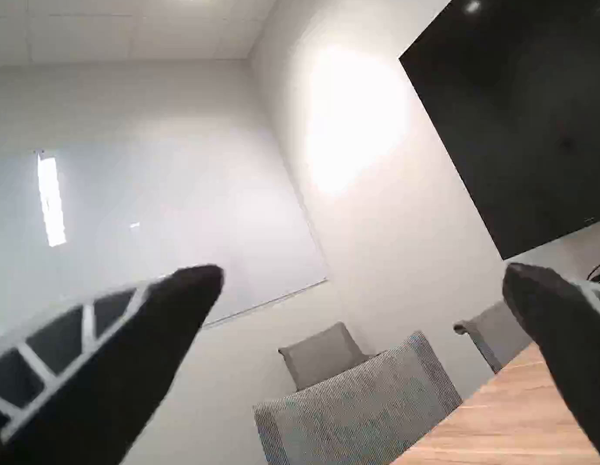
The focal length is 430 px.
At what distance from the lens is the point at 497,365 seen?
106.3cm

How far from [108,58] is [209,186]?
1.085 metres

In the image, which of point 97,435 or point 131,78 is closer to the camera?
point 97,435

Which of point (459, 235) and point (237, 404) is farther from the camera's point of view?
point (237, 404)

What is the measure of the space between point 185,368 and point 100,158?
1296mm

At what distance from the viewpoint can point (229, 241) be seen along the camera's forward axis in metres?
2.693

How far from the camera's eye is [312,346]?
2.560 m

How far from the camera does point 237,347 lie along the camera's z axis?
251.0 cm

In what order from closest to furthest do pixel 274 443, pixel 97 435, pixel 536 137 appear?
pixel 97 435
pixel 274 443
pixel 536 137

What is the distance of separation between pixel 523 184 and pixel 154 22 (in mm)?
2362

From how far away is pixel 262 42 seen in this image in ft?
9.611

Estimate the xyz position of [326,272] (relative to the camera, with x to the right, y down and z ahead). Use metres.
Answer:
(0.173, 0.279, 2.872)

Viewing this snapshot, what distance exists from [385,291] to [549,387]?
5.388 ft

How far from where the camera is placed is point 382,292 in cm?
242.5

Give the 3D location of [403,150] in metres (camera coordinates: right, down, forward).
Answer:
(0.498, -0.384, 1.994)

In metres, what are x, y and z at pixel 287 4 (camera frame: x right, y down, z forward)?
(-0.112, -1.452, 2.557)

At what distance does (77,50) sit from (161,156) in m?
0.850

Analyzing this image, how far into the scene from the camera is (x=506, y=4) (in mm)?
1220

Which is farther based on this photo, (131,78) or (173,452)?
(131,78)

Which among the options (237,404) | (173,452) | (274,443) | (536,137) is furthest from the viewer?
(237,404)

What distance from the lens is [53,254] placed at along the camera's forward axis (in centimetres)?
229.6

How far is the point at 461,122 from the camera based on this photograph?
151.6 cm

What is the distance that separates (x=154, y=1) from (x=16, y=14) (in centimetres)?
76.4
